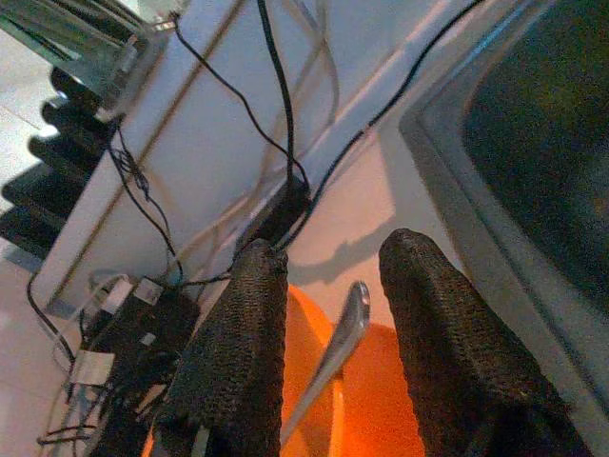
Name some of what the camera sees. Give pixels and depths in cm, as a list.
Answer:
- spoon (332, 352): 13.1 cm

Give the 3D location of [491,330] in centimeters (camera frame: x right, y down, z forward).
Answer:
(3.2, 1.7, 6.5)

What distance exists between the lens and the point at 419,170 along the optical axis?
0.30 meters

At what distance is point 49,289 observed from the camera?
1.975 ft

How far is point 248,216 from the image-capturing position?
1.688ft

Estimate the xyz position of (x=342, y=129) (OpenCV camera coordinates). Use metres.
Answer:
(0.040, -0.120, 0.448)

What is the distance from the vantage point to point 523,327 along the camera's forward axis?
6.21 inches

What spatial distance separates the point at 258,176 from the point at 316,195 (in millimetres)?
86

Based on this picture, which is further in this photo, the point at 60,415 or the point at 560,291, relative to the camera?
the point at 60,415

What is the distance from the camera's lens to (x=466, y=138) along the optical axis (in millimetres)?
290

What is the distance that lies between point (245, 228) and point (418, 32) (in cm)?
31.4

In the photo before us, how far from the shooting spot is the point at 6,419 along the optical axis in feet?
1.72

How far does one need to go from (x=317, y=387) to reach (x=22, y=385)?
620mm

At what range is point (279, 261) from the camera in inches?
3.64

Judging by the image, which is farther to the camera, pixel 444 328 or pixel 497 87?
pixel 497 87

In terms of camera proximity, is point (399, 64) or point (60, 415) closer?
point (399, 64)

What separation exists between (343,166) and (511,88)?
0.19 m

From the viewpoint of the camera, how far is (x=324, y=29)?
38.8 centimetres
